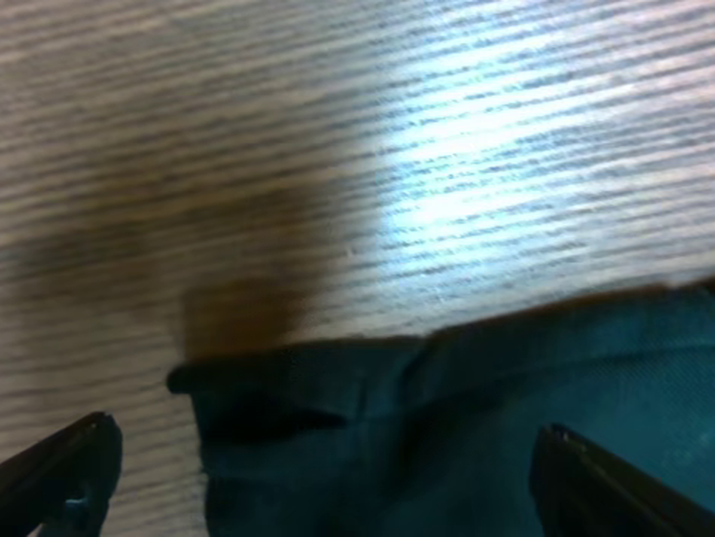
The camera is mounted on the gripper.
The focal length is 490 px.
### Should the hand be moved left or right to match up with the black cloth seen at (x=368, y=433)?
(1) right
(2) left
(1) right

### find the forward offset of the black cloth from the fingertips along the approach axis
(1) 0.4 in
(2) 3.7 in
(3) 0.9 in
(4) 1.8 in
(3) 0.9 in

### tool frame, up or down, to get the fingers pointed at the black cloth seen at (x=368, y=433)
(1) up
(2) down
(2) down

